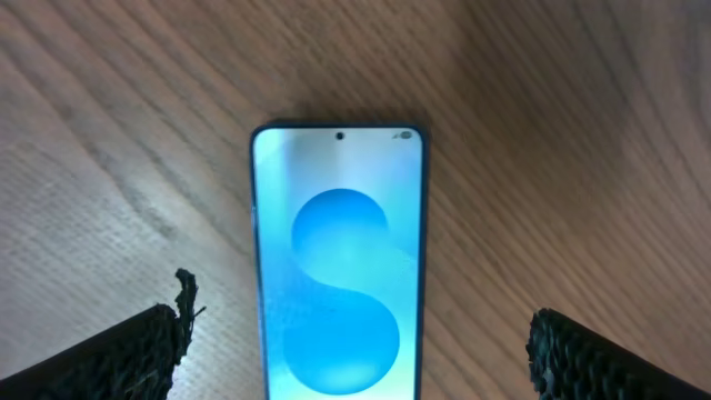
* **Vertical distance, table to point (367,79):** 0.0 cm
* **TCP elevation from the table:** 7.6 cm
